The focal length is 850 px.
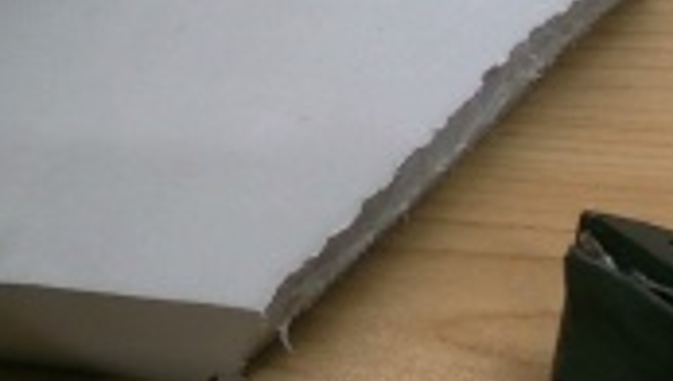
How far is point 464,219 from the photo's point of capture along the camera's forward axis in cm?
12.6

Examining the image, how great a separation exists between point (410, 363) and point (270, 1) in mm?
55

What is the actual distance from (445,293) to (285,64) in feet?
0.123

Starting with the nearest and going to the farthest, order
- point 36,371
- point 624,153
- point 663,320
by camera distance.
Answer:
1. point 663,320
2. point 36,371
3. point 624,153

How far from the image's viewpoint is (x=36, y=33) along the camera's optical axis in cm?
11.8

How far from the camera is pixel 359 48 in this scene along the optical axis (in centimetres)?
12.0

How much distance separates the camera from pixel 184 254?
0.095 m

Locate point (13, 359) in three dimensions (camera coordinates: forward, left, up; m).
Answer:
(0.102, 0.041, -0.022)

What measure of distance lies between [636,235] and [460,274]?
0.110ft

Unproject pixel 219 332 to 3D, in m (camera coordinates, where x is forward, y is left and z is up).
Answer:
(0.095, 0.013, -0.016)

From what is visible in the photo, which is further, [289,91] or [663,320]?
[289,91]

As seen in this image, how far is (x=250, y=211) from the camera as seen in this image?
0.328 feet

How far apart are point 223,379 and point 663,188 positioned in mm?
71

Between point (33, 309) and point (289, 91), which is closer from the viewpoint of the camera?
point (33, 309)

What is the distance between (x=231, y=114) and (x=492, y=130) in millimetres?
46

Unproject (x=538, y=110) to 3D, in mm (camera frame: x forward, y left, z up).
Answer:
(142, -30, 12)

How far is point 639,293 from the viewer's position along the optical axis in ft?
0.270

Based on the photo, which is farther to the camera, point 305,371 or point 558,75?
point 558,75

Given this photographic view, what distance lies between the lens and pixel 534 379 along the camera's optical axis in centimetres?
11.1

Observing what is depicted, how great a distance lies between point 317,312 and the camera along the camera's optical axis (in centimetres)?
11.3

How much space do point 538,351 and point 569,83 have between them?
5.1cm

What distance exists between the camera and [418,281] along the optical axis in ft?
0.389

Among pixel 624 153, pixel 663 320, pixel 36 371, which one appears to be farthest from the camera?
pixel 624 153
